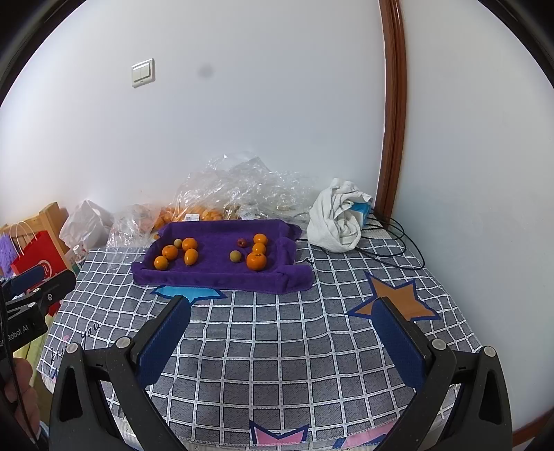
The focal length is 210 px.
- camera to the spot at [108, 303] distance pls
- 354 mm
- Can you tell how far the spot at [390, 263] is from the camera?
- 470 mm
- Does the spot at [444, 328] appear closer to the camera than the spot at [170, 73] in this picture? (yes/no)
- Yes
